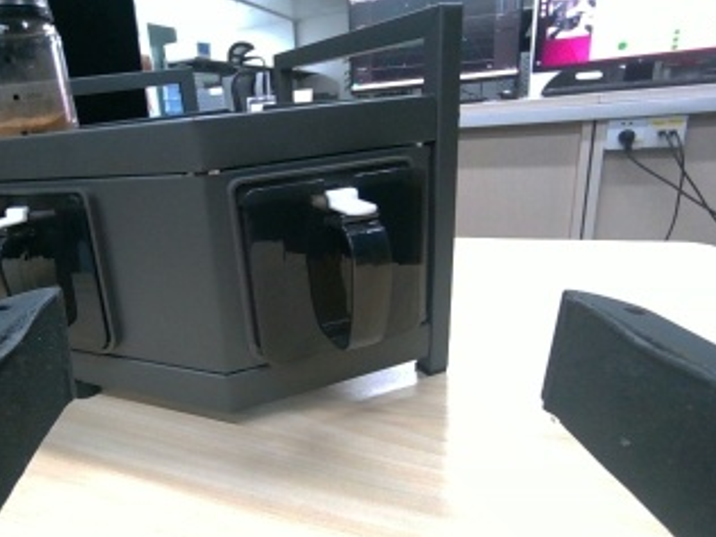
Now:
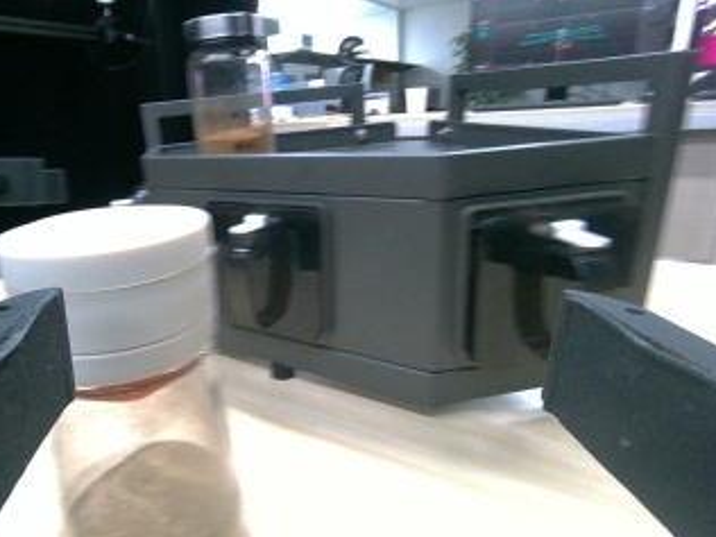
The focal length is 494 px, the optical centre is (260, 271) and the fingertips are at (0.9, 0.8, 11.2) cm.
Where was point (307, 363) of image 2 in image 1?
[102, 377]
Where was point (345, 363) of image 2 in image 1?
[139, 373]
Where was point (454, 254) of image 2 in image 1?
[227, 235]
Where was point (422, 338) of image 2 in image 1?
[211, 336]
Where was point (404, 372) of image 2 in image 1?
[199, 377]
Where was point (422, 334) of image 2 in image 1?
[210, 327]
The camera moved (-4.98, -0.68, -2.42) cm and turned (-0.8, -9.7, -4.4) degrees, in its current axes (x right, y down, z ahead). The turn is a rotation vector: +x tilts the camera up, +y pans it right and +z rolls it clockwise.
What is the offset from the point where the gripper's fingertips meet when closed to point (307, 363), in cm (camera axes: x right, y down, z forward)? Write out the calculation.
In image 1: (102, 377)
Lens distortion: small
Without the rotation = (102, 377) rotated by (0.8, 9.7, 4.4) degrees = (184, 357)
Disparity in x = 184 - 307 = -123 px
Pixels from centre = 184 - 260 = -76 px
Depth = (focal length * move right - pixels from centre * move ahead) / disparity = (494 * (-4.98) - (-76) * (-2.42)) / (-123) = (-2460.12 - 183.92) / (-123) = -2644.04 / (-123) = 21.5 cm
Right of the camera = (x - centre x) * depth / focal length = (307 - 260) * 21.5 / 494 = 2.0 cm
Down from the camera = (y - centre y) * depth / focal length = (363 - 271) * 21.5 / 494 = 4.0 cm
From the fingertips = (right, down, depth) - fingertips = (2.0, 4.0, 21.5) - (0.9, 0.8, 11.2) = (1.1, 3.2, 10.3) cm
If I closed now, would that point be between the fingertips? no
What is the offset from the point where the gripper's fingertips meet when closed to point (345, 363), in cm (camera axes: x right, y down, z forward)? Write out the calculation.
In image 1: (139, 373)
Lens distortion: small
Without the rotation = (139, 373) rotated by (0.8, 9.7, 4.4) degrees = (218, 357)
Disparity in x = 218 - 345 = -127 px
Pixels from centre = 218 - 260 = -42 px
Depth = (focal length * move right - pixels from centre * move ahead) / disparity = (494 * (-4.98) - (-42) * (-2.42)) / (-127) = (-2460.12 - 101.64) / (-127) = -2561.76 / (-127) = 20.2 cm
Right of the camera = (x - centre x) * depth / focal length = (345 - 260) * 20.2 / 494 = 3.5 cm
Down from the camera = (y - centre y) * depth / focal length = (363 - 271) * 20.2 / 494 = 3.8 cm
From the fingertips = (right, down, depth) - fingertips = (3.5, 3.8, 20.2) - (0.9, 0.8, 11.2) = (2.6, 3.0, 9.0) cm
If I closed now, would that point be between the fingertips? no
